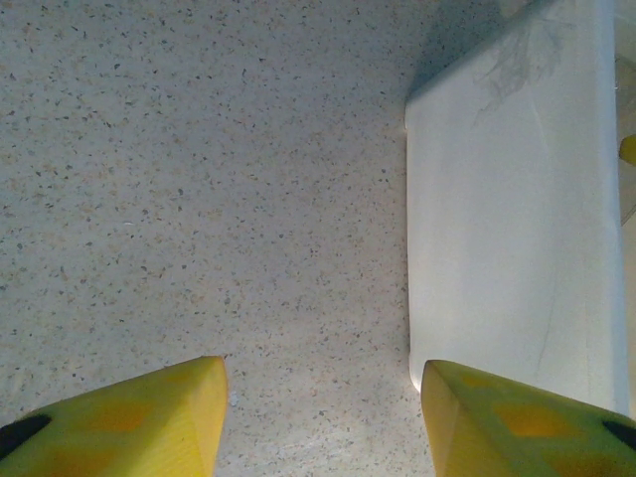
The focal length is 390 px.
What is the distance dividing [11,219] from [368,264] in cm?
24.8

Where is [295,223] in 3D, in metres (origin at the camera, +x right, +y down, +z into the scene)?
(-0.017, -0.012, 0.301)

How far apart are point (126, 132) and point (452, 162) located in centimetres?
22.7

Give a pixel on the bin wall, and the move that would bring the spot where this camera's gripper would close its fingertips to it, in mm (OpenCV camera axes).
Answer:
(507, 198), offset (113, -58, 140)

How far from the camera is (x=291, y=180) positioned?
30.1 centimetres

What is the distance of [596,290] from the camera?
7.06 inches

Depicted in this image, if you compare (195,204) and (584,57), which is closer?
(584,57)

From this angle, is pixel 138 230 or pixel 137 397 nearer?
pixel 137 397

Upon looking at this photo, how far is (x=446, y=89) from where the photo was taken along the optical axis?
0.938ft

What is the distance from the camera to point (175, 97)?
26.8cm

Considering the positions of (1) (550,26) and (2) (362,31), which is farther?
(2) (362,31)

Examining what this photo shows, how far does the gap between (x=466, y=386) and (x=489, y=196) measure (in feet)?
0.646

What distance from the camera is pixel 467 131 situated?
0.265 metres

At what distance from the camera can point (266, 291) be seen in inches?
11.40

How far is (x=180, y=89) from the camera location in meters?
0.269

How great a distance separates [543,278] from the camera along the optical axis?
0.208 metres

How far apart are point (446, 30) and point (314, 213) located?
0.232 m

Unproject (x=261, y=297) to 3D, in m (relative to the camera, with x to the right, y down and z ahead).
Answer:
(-0.042, 0.044, 0.288)
